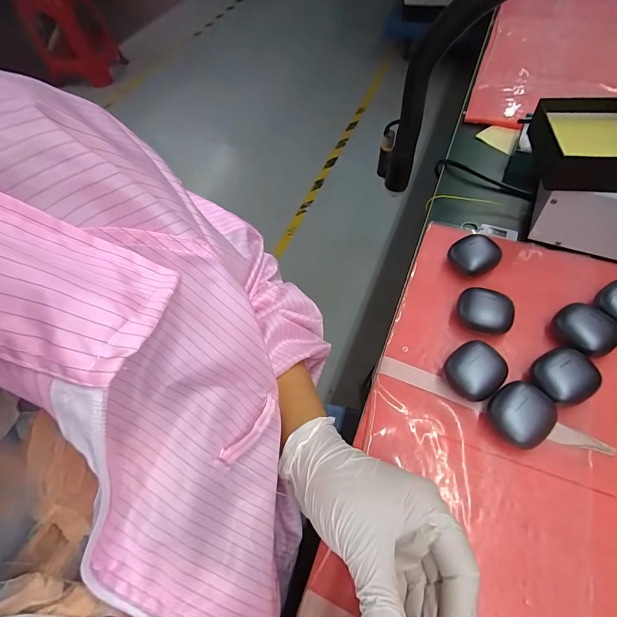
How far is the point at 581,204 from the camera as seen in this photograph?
35.7 cm

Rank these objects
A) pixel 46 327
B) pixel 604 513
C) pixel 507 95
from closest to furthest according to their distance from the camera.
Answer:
pixel 46 327 → pixel 604 513 → pixel 507 95

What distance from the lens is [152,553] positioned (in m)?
0.19

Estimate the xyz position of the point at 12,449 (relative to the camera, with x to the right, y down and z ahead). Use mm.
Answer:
(-118, 57, 155)

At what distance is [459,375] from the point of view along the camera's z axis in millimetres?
318

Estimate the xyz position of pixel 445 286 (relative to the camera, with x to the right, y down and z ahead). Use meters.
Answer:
(0.162, -0.026, 0.403)

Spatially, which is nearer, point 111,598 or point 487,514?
point 111,598

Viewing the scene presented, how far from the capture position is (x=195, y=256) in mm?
180

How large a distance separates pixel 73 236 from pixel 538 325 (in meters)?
0.41

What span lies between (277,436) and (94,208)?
15.8cm

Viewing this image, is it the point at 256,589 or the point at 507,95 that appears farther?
the point at 507,95

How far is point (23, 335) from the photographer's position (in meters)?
0.12

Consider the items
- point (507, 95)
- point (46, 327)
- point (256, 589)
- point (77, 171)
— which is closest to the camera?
point (46, 327)

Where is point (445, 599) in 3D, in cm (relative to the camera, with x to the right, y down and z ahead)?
(7.1, 14.9, 17.5)

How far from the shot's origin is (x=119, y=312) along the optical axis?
13.3 centimetres

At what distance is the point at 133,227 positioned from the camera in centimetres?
16.8

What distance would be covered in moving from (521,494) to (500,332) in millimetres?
147

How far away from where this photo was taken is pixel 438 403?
13.06 inches

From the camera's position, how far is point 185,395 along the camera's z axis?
0.20 m

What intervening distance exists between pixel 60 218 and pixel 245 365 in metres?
0.11

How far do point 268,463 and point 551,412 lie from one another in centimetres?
24.8

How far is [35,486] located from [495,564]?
0.992 ft

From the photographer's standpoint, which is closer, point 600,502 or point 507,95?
point 600,502
